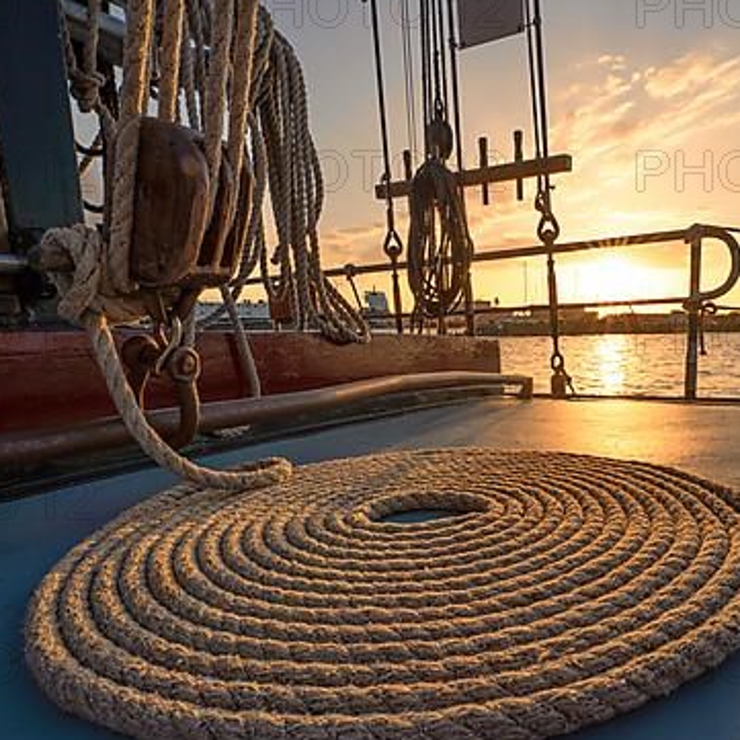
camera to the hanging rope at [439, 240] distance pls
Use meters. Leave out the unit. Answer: 2.59
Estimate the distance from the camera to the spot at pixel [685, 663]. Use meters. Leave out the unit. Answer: 0.82
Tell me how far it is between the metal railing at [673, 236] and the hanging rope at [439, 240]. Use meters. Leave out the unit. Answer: 0.76
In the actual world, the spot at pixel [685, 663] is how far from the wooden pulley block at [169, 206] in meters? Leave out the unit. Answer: 0.81
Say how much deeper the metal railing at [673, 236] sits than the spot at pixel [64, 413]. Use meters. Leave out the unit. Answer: 1.10
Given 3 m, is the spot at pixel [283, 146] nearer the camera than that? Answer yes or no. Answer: yes
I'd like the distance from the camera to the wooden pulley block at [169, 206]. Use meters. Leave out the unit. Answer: 0.97
